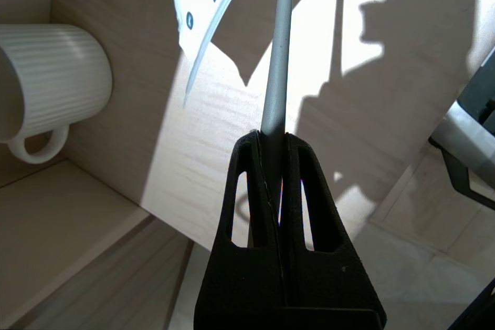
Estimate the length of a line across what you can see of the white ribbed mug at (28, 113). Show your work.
Actual size ≈ 12.0 cm
Edges: (28, 25), (29, 162)
Size in pixels = sqrt((29 - 28)^2 + (162 - 25)^2) = 137 px
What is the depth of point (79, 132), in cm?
37.1
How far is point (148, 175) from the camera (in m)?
0.352
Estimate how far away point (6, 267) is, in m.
0.269
